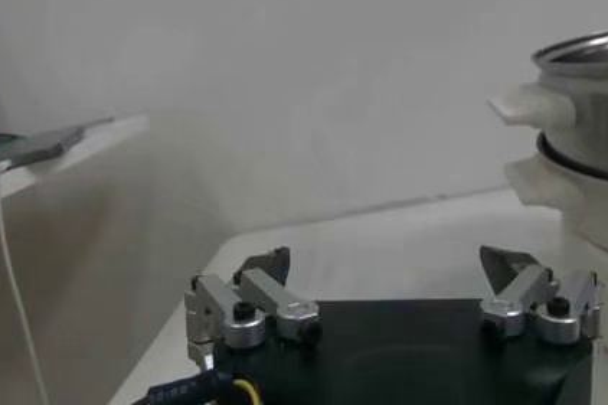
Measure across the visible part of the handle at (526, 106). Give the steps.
Physical span: about 5.5 cm
Edge pixels: (492, 106), (574, 106)
Apparent span = 574 - 492 = 82 px
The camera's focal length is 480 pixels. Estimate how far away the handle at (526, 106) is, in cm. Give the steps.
Depth = focal length * physical span / apparent span = 480 * 5.5 / 82 = 32.2 cm
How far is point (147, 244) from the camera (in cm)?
75.4
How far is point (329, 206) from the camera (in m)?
0.732
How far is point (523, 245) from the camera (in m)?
0.533
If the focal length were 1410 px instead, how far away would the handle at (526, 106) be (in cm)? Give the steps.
Depth = focal length * physical span / apparent span = 1410 * 5.5 / 82 = 94.6 cm
